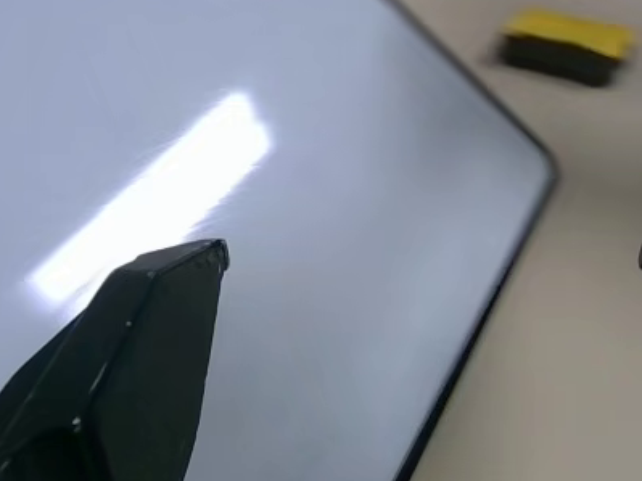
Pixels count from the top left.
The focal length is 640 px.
For the yellow eraser at x=565, y=45 and the surface at x=214, y=105, which is farther from the camera?
=> The yellow eraser at x=565, y=45
The surface at x=235, y=224 is how far from the camera?
=> 18.5 cm
Tell me how far into the scene the surface at x=158, y=472 sits, measured from the camera.
=> 7.6 cm
Give the depth of the surface at x=562, y=78 relative to the camera.
=> 34.1 cm
What is the depth value of the surface at x=485, y=155?
=> 24.6 cm
what's the real distance the yellow eraser at x=565, y=45 to the surface at x=485, y=155
=> 12.8 cm
